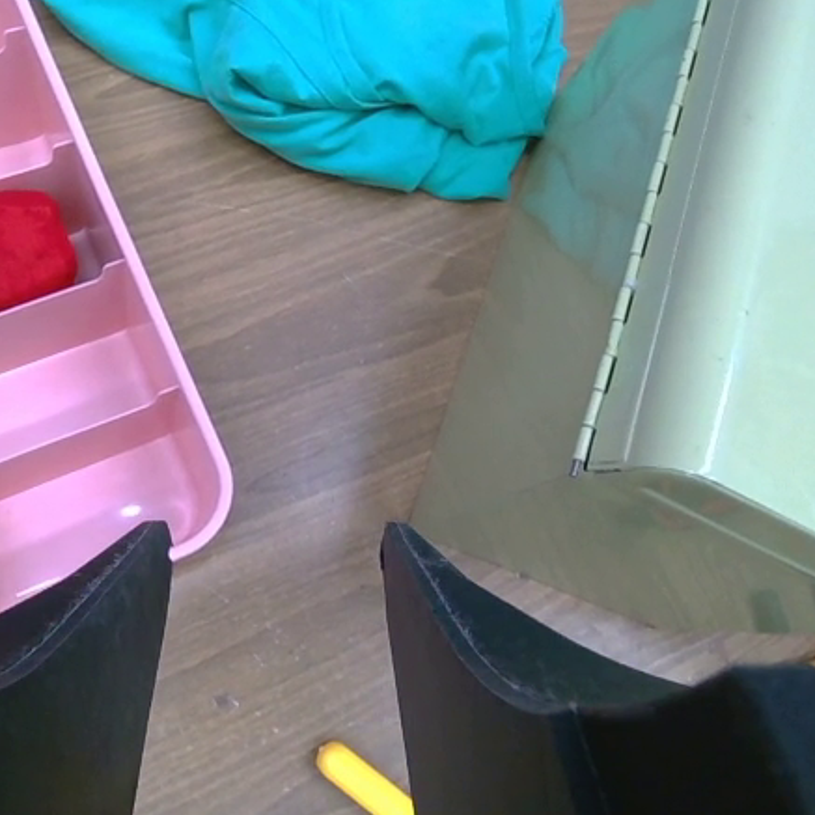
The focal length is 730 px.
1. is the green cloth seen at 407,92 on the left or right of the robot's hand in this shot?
right
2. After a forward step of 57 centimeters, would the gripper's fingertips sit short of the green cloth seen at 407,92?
Nope
